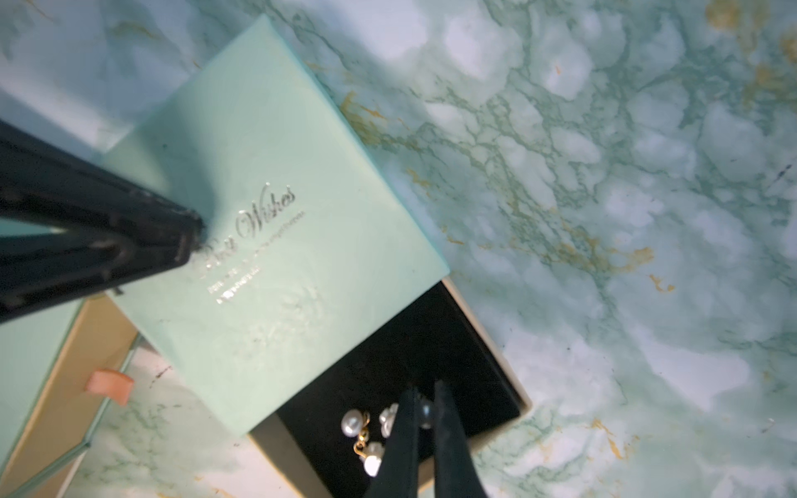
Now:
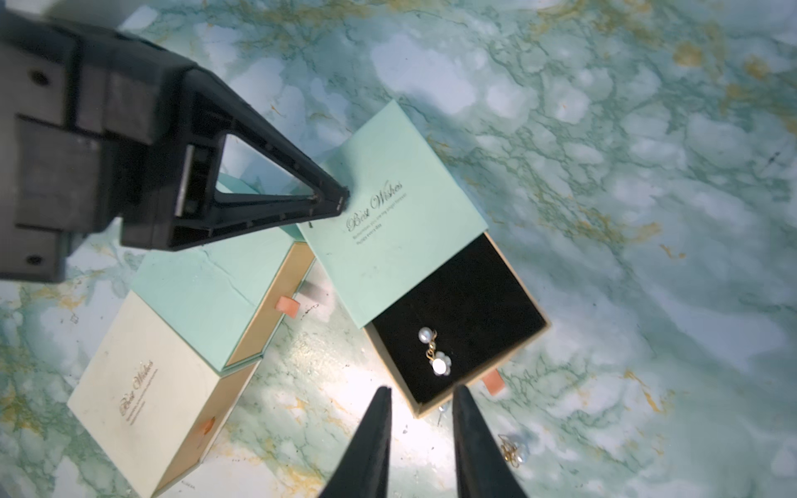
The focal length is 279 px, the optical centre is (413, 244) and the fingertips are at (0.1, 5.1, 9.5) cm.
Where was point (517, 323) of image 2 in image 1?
[483, 409]
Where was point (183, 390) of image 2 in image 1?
out of view
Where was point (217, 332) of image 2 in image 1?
out of view
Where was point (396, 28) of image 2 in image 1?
out of view
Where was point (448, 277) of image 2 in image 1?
[385, 340]
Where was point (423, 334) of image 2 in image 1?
[348, 424]
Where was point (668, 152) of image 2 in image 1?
[677, 154]
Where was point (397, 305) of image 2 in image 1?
[304, 392]
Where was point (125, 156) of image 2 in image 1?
out of view
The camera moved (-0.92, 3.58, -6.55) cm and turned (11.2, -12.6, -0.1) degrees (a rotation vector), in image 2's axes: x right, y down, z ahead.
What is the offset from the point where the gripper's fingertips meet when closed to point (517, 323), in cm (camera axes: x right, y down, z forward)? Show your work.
Match in image 1: (483, 409)
Lens distortion: small
Without the rotation = (483, 409) rotated by (-11.2, 12.6, 0.1) degrees = (571, 516)
Disparity in y = 516 − 323 = 193 px
Pixels from centre = 516 − 244 = 272 px
Depth = (focal length × move down − pixels from centre × move ahead) ÷ disparity = (279 × 3.58 − 272 × (-6.55)) ÷ 193 = (998.82 − (-1781.6)) ÷ 193 = 2780.42 ÷ 193 = 14.4 cm
Right of the camera ≈ 5.4 cm
Down from the camera ≈ 3.8 cm
Offset = (right, down, depth) − fingertips = (5.4, 3.8, 14.4) − (0.1, 5.1, 9.5) = (5.3, -1.3, 4.9) cm
Between the fingers? no
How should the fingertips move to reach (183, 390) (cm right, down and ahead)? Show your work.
Match in image 1: out of view, so can't triangulate
Depth by eye ≈ 17.6 cm
Right of the camera ≈ -14.7 cm
Down from the camera ≈ 8.7 cm
Offset = (right, down, depth) − fingertips = (-14.7, 8.7, 17.6) − (0.1, 5.1, 9.5) = (-14.8, 3.6, 8.1) cm
Between the fingers? no
